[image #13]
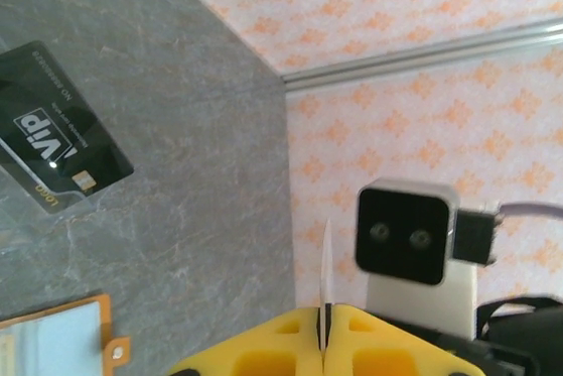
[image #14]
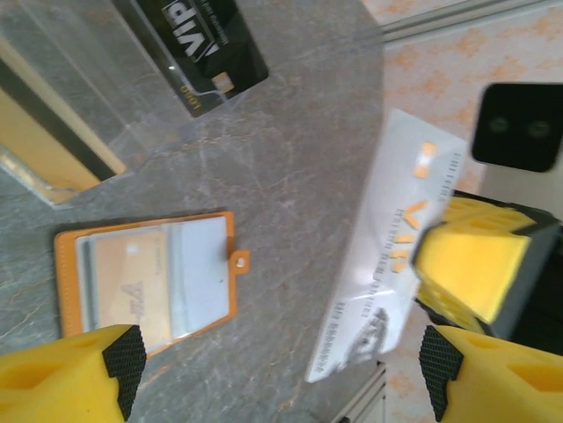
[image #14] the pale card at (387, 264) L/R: right
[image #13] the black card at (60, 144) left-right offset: left: 0.14 m
